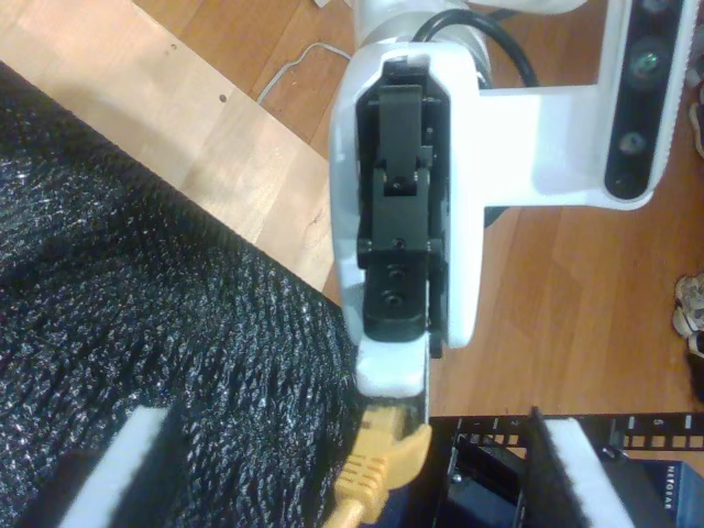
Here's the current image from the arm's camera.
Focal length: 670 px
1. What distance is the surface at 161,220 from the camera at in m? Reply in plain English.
The range from the camera to the surface at 161,220 is 0.48 meters.
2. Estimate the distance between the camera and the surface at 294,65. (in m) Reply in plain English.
Looking through the camera, the surface at 294,65 is about 1.71 meters away.
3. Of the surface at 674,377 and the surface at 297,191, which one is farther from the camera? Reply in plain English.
Of the surface at 297,191 and the surface at 674,377, the one with the larger depth is the surface at 674,377.
